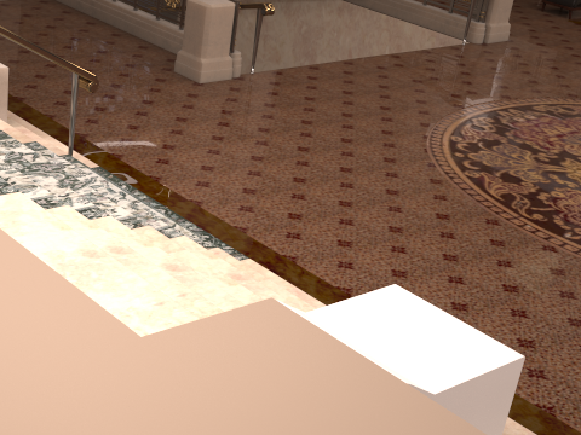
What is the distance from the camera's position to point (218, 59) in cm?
1134

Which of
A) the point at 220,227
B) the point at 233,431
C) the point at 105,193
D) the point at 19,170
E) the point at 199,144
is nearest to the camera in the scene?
the point at 233,431

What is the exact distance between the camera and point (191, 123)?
10.1 metres

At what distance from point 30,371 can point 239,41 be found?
14.0m

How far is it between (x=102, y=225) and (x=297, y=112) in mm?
4968

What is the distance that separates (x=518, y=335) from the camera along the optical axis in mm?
7133

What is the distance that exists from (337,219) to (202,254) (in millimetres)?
2160

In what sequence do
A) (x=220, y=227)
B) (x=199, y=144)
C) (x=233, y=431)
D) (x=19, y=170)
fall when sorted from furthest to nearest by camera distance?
(x=199, y=144)
(x=220, y=227)
(x=19, y=170)
(x=233, y=431)

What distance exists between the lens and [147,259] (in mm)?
5489

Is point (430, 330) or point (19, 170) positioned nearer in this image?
point (430, 330)

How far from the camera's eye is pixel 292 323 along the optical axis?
4.81 m

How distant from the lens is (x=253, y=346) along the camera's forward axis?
15.0 ft

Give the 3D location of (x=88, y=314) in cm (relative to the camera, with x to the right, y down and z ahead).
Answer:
(-88, 43, 459)

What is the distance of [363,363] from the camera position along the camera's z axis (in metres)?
4.58

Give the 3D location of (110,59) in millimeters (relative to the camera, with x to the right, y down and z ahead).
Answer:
(-1965, -1726, 11632)

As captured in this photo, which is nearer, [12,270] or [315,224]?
[12,270]

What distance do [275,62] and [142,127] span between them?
7.59 metres

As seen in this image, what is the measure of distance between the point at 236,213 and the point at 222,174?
0.79 metres

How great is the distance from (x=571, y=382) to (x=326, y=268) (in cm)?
184

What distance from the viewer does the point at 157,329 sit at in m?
4.57

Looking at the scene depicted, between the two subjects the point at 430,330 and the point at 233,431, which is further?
the point at 430,330

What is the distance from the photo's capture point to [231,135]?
990 centimetres

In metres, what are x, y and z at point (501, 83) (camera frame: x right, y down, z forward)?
(2.40, -1.52, 12.80)
